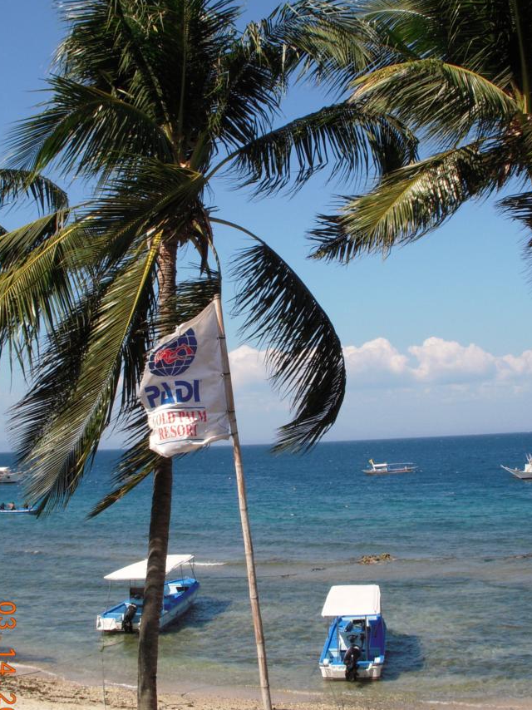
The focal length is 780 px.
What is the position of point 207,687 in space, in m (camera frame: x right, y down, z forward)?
(-1.35, 7.64, 18.00)

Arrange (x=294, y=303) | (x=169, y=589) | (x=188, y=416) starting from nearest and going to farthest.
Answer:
(x=188, y=416) → (x=294, y=303) → (x=169, y=589)

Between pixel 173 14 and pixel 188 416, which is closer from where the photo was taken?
pixel 188 416

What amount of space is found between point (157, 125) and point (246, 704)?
43.8ft

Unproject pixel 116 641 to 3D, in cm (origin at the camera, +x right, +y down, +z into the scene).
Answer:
(-425, 815, 2230)

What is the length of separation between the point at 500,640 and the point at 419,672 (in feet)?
12.3

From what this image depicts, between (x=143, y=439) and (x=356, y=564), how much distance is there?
99.2 ft

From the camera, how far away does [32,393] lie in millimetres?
7377

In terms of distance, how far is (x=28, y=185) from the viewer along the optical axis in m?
8.46

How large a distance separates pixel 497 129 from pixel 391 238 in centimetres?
170

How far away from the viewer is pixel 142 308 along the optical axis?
23.4ft

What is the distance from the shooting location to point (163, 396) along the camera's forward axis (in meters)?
6.07

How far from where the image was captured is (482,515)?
55.1 meters

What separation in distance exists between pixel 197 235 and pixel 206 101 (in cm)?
151

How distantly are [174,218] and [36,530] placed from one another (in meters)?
49.4

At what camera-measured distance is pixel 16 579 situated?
33010 millimetres

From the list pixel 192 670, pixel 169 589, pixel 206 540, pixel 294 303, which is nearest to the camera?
pixel 294 303

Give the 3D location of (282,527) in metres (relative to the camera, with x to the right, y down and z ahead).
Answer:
(1.08, 11.46, 51.92)

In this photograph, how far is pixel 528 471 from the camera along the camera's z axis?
79040 millimetres

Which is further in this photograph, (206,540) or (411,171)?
(206,540)

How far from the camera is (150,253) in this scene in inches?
276

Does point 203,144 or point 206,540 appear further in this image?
point 206,540

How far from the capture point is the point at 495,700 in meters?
16.4
